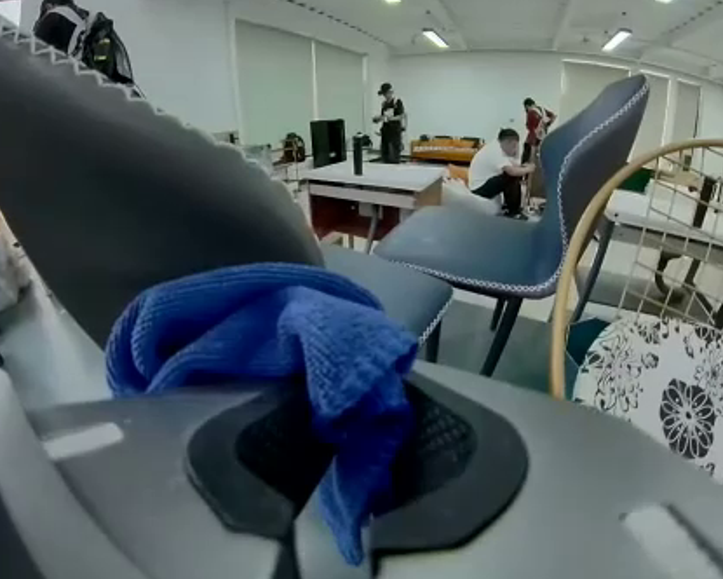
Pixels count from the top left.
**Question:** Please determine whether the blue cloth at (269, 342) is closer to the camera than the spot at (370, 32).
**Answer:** Yep.

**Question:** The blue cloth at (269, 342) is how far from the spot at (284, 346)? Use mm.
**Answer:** 5 mm.

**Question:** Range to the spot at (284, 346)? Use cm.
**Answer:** 7.2 cm.

